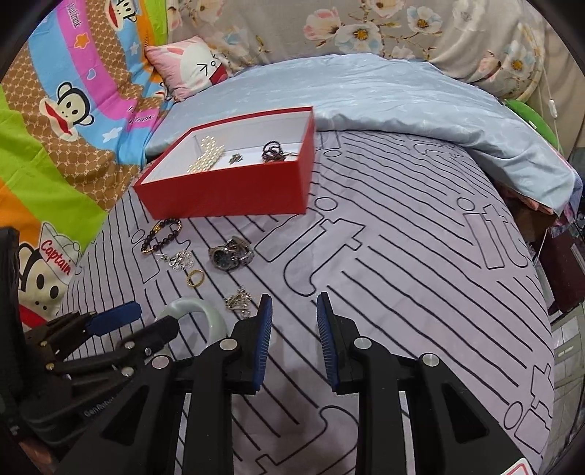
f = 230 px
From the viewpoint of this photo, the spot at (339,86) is 48.4 centimeters away.
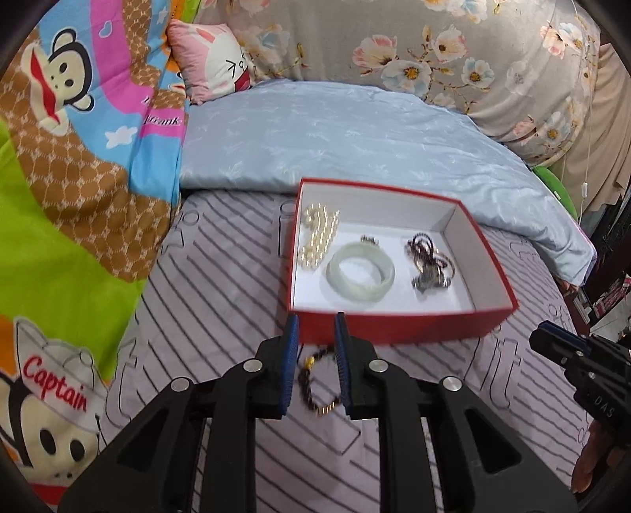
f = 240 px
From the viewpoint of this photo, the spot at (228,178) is 33.0 centimeters away.
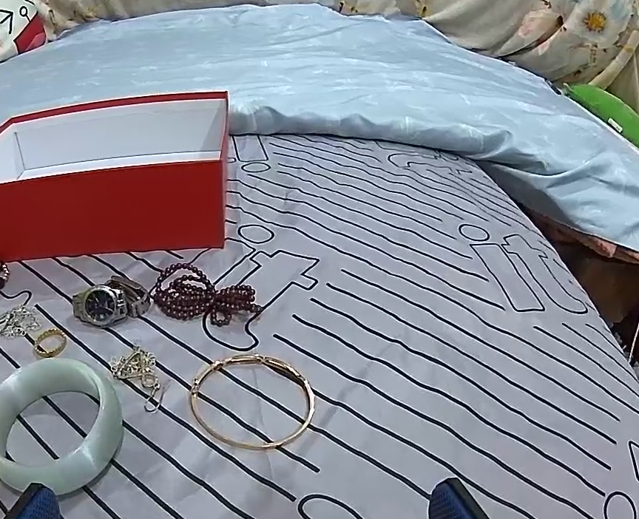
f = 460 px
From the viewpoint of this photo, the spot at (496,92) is 77.1 centimeters away.
